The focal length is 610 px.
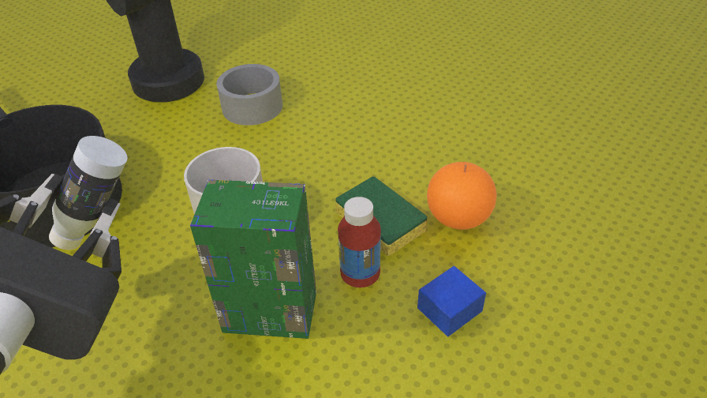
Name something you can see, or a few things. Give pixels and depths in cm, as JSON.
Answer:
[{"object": "box", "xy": [257, 257], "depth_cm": 55.3}, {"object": "block", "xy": [450, 300], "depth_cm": 62.8}, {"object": "sponge", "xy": [389, 214], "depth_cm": 73.2}]

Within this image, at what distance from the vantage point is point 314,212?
0.774m

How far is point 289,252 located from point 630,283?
0.394m

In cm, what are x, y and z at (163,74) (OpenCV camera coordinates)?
(-29.6, -19.4, 94.8)

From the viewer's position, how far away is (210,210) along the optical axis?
544mm

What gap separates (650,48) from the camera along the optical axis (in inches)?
41.05

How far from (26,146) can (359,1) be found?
2.195 ft

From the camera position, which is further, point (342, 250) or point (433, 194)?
point (433, 194)

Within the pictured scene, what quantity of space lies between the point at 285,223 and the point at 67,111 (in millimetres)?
434

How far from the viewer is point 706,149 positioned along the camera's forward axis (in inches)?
33.31

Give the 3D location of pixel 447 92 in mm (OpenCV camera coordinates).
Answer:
(148, -167, 961)

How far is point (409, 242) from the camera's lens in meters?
0.733

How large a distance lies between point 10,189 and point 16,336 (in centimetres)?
46.3

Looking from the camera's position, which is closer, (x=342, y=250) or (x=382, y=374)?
(x=382, y=374)

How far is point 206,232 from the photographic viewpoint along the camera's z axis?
53.6 cm

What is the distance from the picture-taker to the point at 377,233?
2.110ft

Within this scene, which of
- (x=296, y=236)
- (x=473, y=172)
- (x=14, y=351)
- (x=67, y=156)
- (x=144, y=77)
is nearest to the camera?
(x=14, y=351)

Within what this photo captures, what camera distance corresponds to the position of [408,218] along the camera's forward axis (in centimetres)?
72.6
